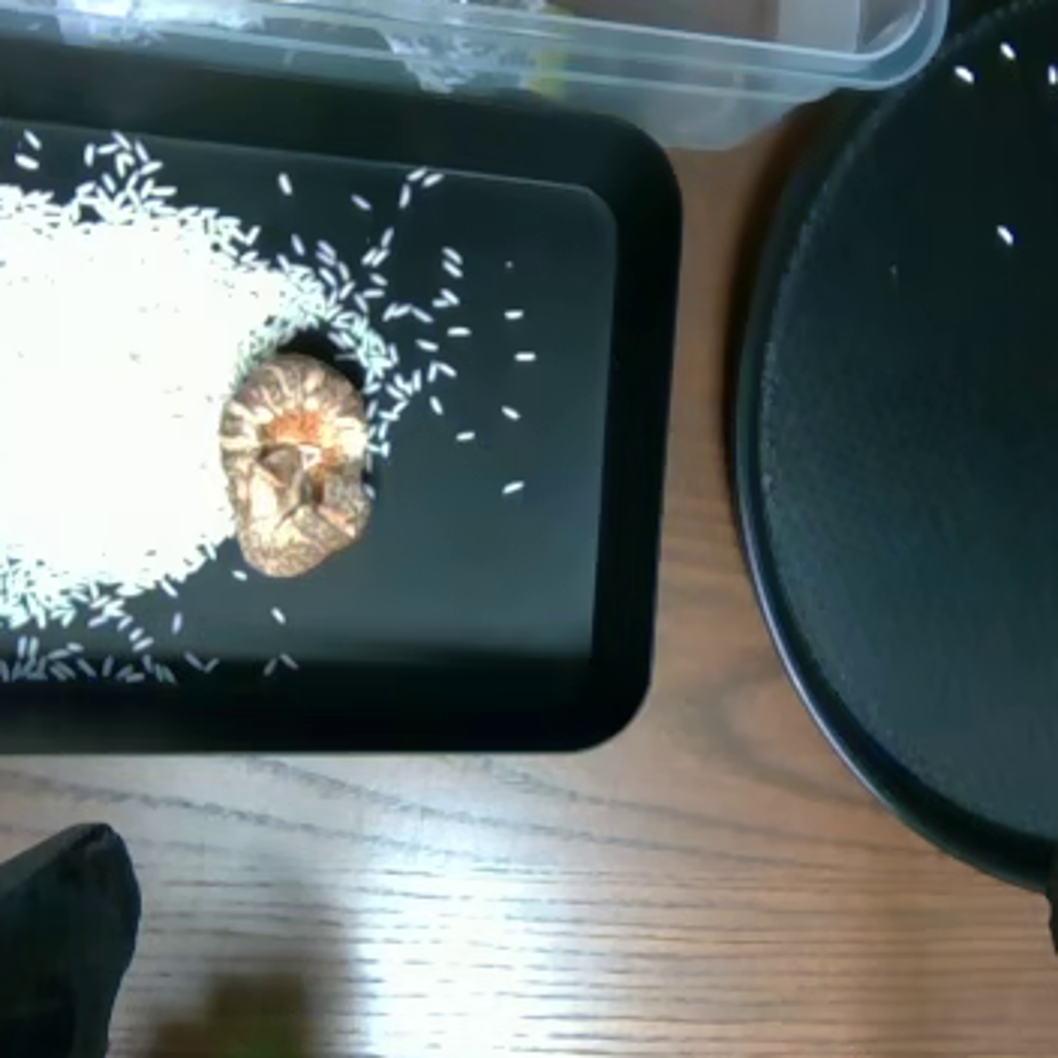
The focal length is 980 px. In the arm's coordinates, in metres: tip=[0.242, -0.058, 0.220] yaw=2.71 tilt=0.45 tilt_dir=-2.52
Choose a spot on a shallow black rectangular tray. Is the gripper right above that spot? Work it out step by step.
Shallow black rectangular tray: at (473, 644)
Where the gripper would land: (432, 580)
Gap right in the image ≈ 0.014 m
Gap up in the image ≈ -0.022 m
Image right, in the arm's axes = (cos(yaw), sin(yaw)) = (cos(2.71), sin(2.71)) = (-0.908, 0.418)
Image up, in the arm's axes = (-sin(yaw), cos(yaw)) = (-0.418, -0.908)
Move = gap right · image right + gap up · image up = 0.014 · (-0.908, 0.418) + (-0.022) · (-0.418, -0.908) = (-0.004, 0.026) m
Goal = tip + move = (0.242, -0.058) + (-0.004, 0.026) = (0.238, -0.032) m
Length of the move = √((-0.004)² + 0.026²) = 0.026 m
Lined up (within 0.02 m)? 0.026 ≥ 0.02, so no
